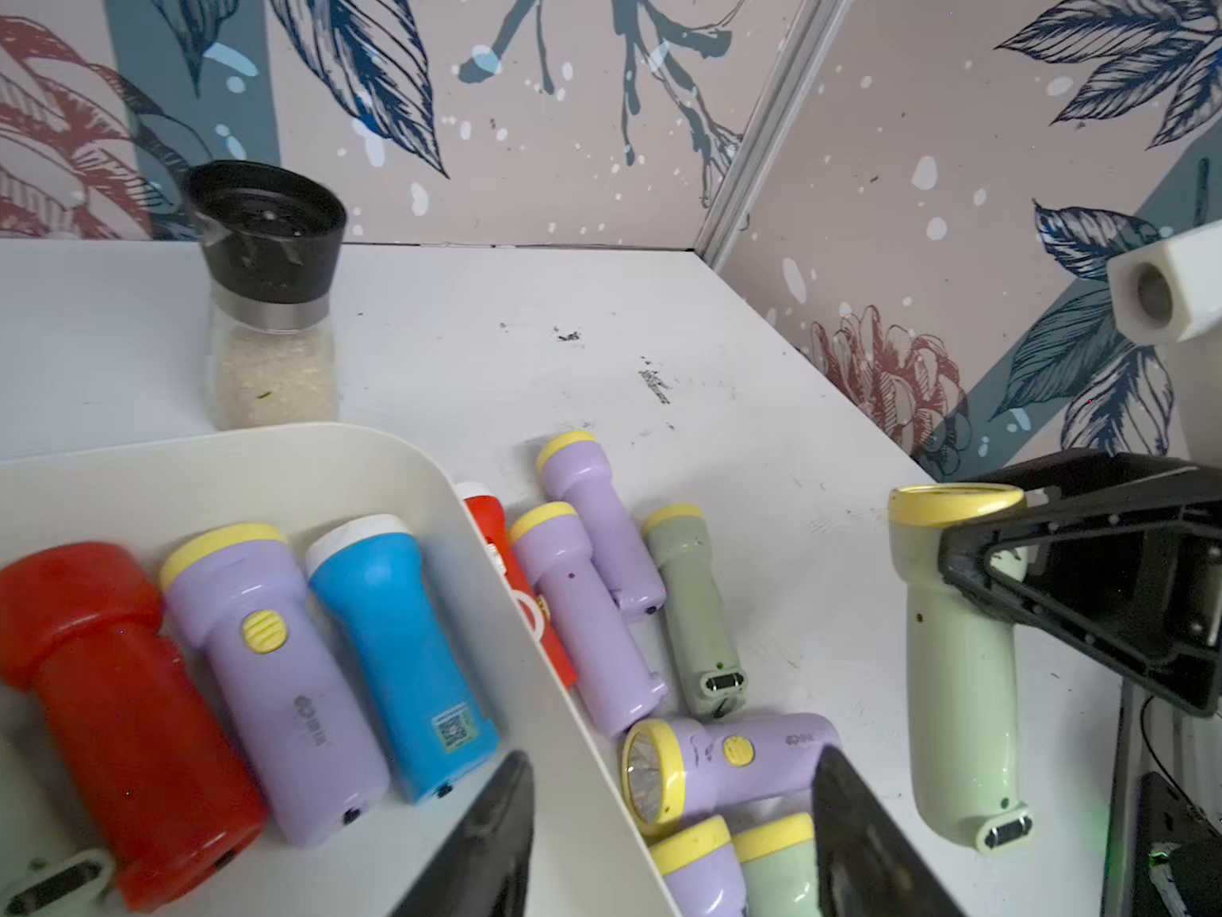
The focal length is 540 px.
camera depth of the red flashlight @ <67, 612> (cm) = 18.6
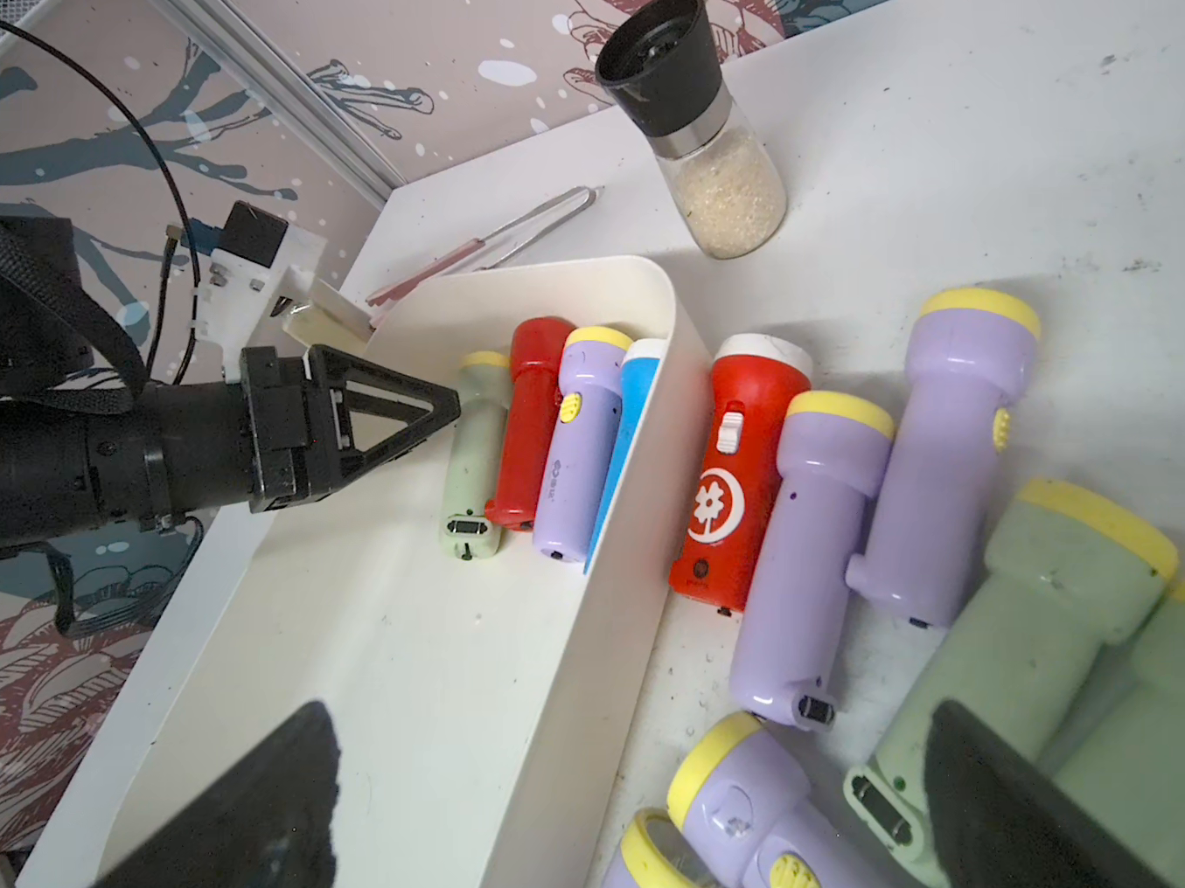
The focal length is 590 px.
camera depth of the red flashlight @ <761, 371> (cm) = 27.0
